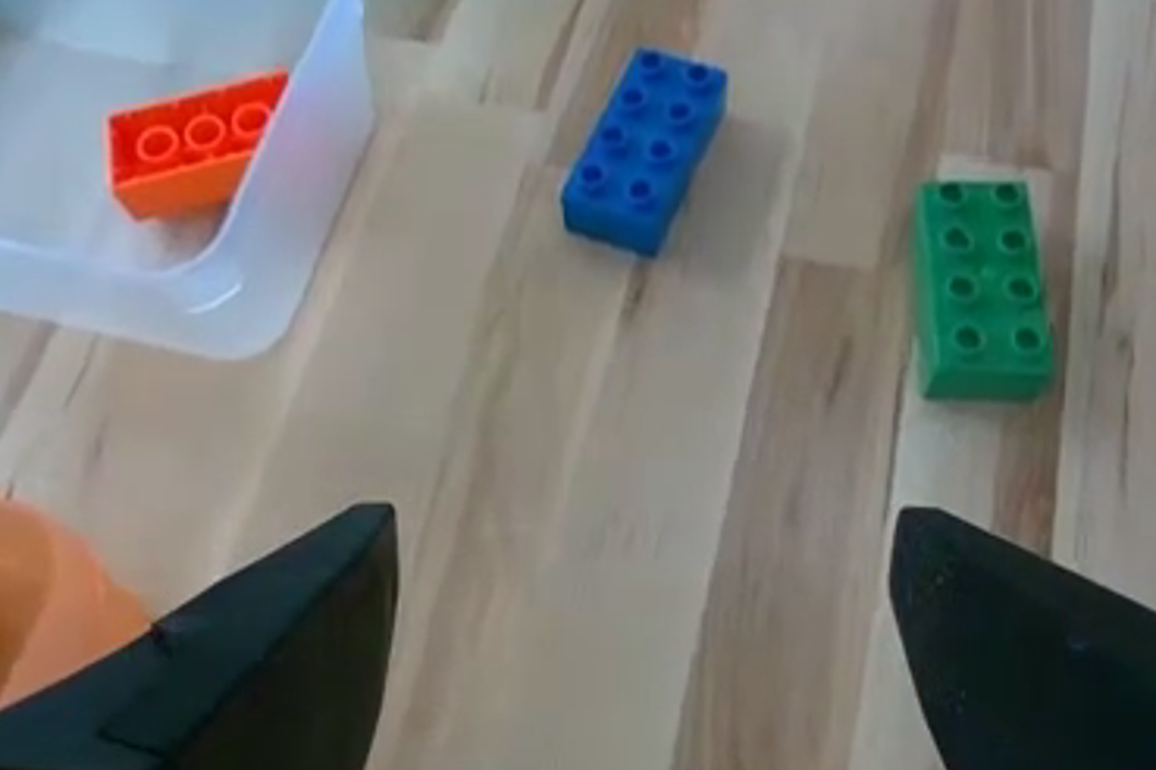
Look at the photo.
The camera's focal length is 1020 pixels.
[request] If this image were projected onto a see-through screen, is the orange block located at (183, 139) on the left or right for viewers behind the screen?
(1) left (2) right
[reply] 2
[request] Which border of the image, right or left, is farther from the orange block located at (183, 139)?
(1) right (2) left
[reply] 1
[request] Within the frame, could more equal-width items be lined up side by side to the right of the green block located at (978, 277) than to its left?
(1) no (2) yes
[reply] 1
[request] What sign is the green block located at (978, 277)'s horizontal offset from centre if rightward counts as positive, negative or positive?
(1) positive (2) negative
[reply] 1
